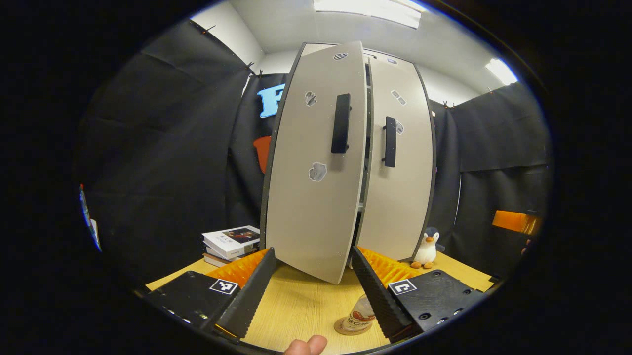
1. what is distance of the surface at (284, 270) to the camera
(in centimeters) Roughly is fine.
~52 cm
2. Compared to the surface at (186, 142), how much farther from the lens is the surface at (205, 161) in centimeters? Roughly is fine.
~15 cm
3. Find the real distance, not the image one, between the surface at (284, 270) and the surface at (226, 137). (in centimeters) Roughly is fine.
~90 cm
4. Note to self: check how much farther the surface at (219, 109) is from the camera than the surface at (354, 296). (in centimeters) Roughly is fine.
~36 cm
